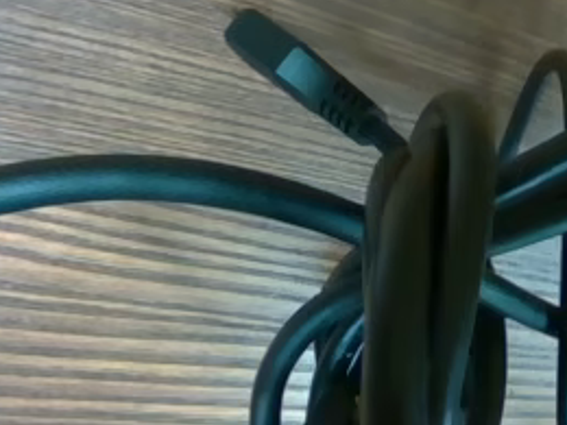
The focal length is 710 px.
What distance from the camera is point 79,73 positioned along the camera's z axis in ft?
0.59

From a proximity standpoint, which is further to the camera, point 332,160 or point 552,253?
point 552,253

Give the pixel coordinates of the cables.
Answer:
(424, 269)

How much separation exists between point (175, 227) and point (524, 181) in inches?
4.73

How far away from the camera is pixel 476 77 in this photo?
206 millimetres

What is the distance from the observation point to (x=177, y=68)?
0.19 meters

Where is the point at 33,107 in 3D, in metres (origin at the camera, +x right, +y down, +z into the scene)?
(-0.058, -0.025, 0.183)

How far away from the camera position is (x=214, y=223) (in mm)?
209

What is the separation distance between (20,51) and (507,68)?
0.427 feet

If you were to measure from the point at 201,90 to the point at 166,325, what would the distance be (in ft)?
0.24

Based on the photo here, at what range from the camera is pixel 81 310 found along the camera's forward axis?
0.21 m

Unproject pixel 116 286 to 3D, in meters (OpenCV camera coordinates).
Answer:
(-0.046, 0.021, 0.211)

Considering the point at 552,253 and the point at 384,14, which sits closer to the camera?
the point at 384,14

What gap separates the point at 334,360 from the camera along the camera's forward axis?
119mm

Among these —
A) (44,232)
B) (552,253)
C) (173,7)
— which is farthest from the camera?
(552,253)

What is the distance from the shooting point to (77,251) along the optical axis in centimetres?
20.3

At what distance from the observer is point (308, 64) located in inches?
7.43
